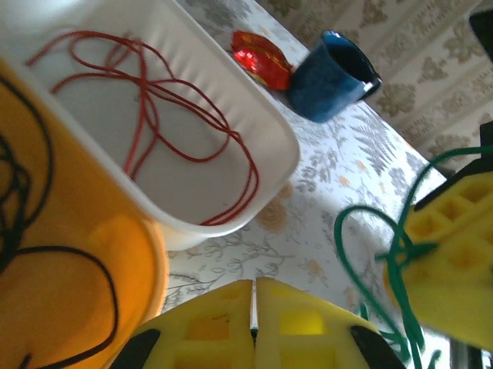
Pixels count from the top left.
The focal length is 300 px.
A gripper closing on the blue cup needs an opening of about 3.1 inches.
Seen from the camera, of the red wrapper at pixel (259,57) and the orange bin the further one is the red wrapper.
Based on the photo, the length of the blue cup is estimated at 4.6 inches.
Going straight from the orange bin at pixel (57,307) to the red wrapper at pixel (259,57) covers 12.9 inches.
